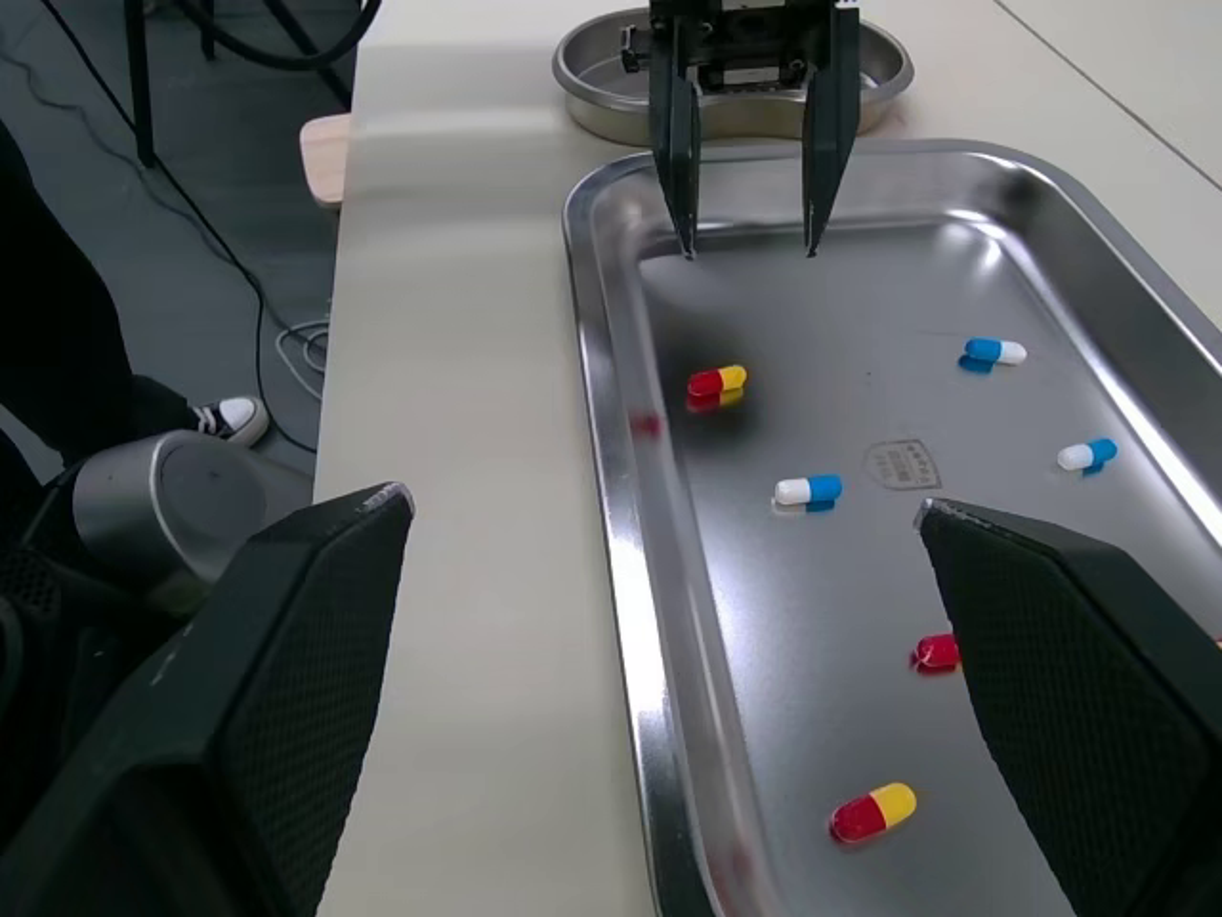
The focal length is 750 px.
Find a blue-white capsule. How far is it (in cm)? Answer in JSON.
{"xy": [982, 348], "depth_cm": 26.0}
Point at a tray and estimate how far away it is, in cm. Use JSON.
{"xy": [770, 625], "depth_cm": 20.1}
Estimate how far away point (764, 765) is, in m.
0.18
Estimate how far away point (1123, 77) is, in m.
0.41
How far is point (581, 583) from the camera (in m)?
0.21
